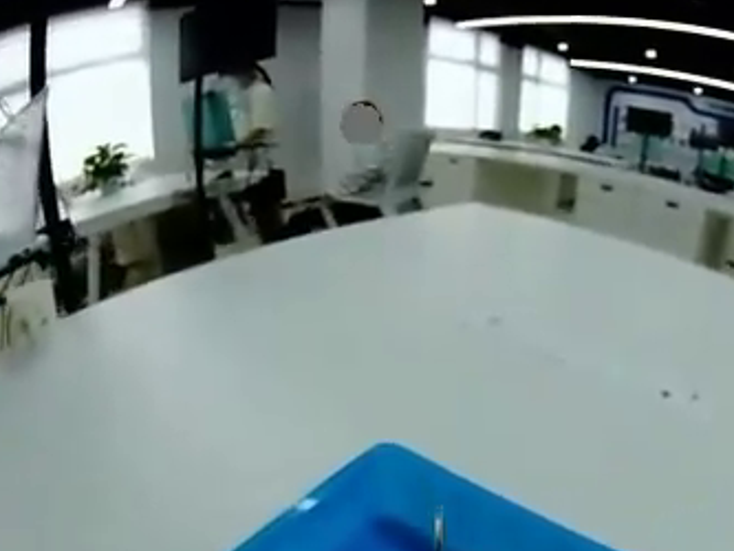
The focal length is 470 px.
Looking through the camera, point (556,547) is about 0.165 metres away.
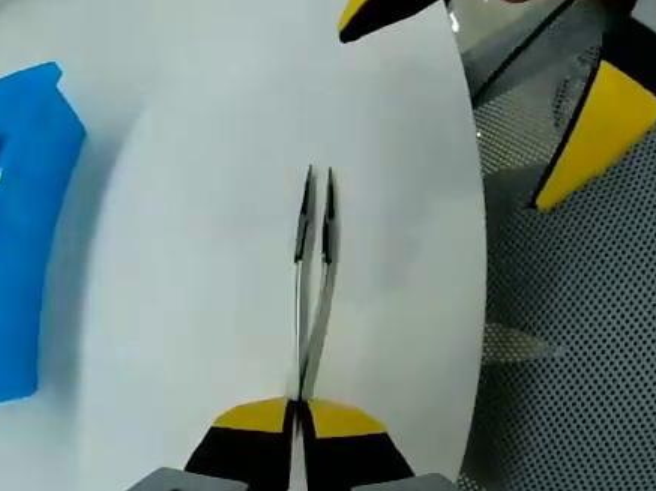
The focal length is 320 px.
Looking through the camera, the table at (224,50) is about 0.167 metres away.
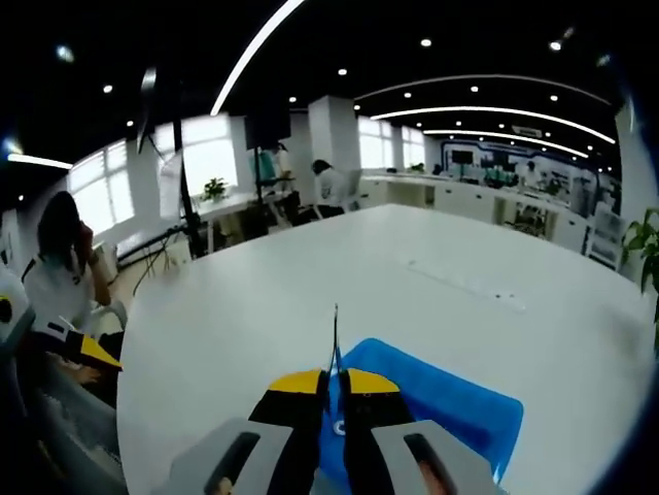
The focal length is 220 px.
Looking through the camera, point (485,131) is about 3.828 metres away.
